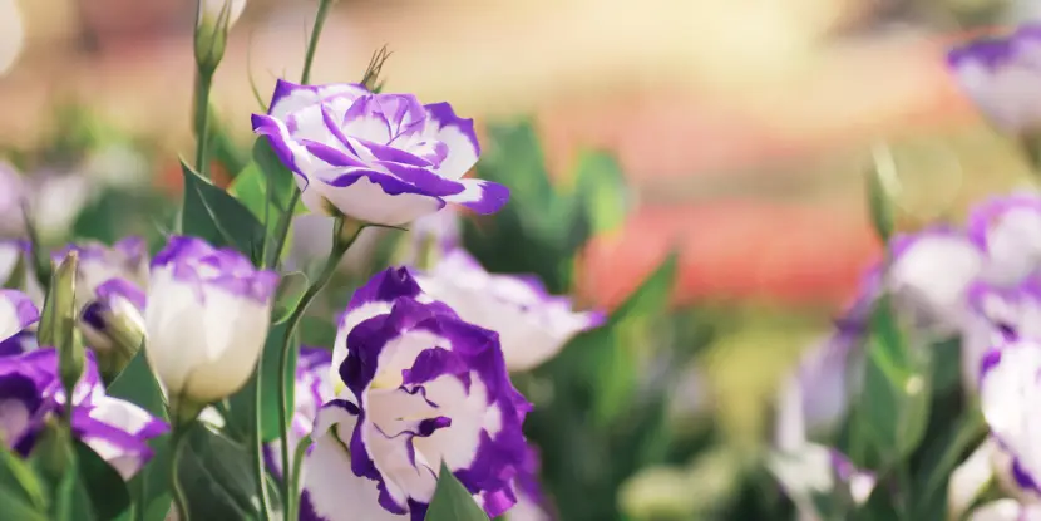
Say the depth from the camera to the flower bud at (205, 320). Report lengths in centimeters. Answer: 40.2 centimetres
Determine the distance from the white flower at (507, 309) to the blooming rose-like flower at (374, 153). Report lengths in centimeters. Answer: 11.6 centimetres
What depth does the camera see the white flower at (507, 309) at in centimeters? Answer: 52.1 centimetres
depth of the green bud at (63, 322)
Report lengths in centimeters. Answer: 40.6 centimetres
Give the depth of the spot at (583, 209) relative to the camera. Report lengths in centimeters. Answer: 72.4 centimetres
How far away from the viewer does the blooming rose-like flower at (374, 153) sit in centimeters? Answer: 41.7 centimetres
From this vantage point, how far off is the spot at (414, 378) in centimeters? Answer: 43.6 centimetres
